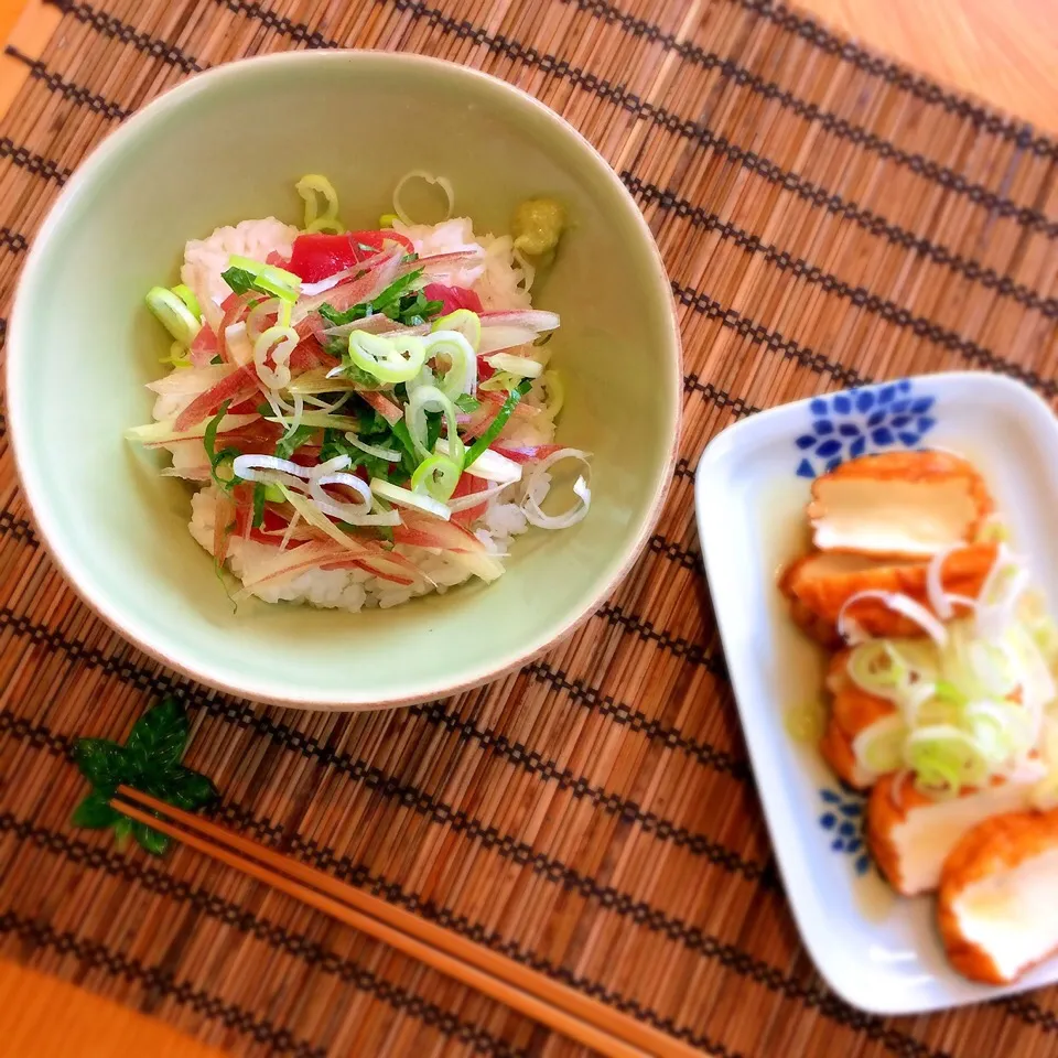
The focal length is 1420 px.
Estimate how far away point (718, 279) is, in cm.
41.5
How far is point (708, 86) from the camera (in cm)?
41.9
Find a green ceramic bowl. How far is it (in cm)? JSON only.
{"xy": [245, 179], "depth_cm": 35.6}
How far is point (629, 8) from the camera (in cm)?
41.7
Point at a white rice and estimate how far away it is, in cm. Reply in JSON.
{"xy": [432, 564], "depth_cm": 35.5}
